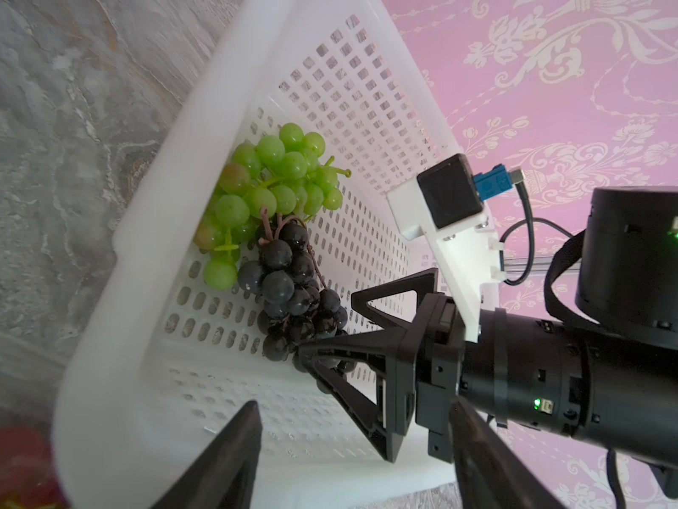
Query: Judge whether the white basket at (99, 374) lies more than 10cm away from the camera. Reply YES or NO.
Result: NO
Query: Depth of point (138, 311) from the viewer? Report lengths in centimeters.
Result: 7.9cm
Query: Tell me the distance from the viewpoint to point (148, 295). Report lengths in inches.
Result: 3.2in
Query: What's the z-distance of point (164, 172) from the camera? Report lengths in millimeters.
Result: 86mm
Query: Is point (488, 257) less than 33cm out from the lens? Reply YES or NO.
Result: YES
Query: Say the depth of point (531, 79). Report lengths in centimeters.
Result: 37.7cm
